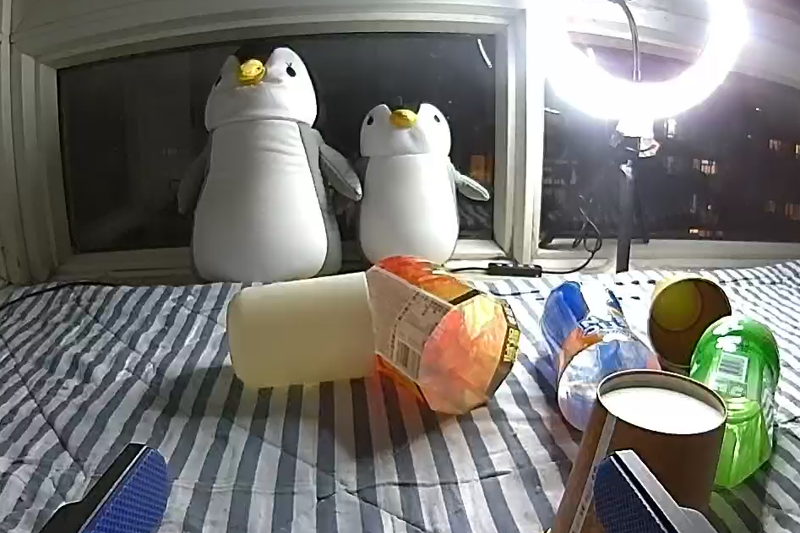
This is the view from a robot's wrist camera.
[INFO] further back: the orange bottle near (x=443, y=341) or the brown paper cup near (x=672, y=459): orange bottle
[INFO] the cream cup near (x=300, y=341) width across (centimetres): 9.5
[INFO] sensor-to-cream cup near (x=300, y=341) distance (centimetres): 33.6
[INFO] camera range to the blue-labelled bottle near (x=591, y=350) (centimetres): 28.1
